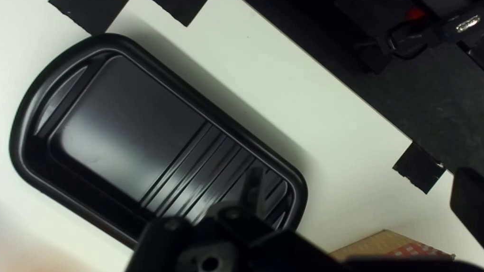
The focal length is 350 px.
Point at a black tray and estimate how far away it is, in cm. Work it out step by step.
Position in the image: (127, 146)
Opposite edges: (105, 231), (207, 100)
Size in the image = √((207 − 105)² + (231 − 100)²) = 166 px
Physical size ≈ 15.0 cm
Distance = focal length × physical size / size in the image = 350 × 15.0 / 166 = 31.6 cm
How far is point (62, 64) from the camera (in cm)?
28.0
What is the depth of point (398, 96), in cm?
56.4
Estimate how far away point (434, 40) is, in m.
0.276
